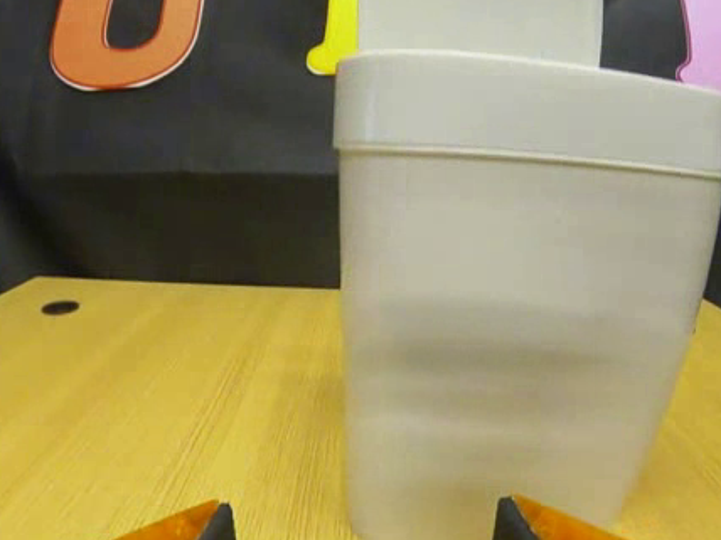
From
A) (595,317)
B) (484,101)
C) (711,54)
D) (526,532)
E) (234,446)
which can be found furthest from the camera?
(711,54)

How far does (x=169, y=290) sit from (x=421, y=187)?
55.7cm

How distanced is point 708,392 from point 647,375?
0.934 feet

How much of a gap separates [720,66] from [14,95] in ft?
3.475

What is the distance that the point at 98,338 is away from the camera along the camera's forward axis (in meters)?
0.498

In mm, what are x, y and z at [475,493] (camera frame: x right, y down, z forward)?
(55, 123, 235)

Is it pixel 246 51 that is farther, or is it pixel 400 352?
pixel 246 51

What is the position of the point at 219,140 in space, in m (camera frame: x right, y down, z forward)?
(-0.190, -0.200, 0.691)

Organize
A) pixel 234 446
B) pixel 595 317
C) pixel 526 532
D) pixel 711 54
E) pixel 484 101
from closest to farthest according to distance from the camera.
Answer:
pixel 526 532 < pixel 484 101 < pixel 595 317 < pixel 234 446 < pixel 711 54

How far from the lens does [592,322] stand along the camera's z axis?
206mm

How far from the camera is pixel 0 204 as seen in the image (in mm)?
711

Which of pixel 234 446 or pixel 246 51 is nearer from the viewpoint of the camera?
pixel 234 446

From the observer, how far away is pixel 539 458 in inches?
8.98

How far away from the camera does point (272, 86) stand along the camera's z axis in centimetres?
68.2

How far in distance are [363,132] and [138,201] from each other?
0.599 m

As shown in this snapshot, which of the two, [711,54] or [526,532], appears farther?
[711,54]

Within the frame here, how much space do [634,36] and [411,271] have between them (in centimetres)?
67.0

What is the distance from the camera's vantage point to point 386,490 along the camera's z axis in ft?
0.777

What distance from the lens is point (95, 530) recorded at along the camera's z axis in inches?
9.40

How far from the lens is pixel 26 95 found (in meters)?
0.671

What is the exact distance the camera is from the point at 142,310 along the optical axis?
59.5 centimetres

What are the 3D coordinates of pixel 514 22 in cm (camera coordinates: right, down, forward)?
(10.7, -20.0, 33.3)

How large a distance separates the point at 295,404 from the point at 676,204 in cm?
31.3
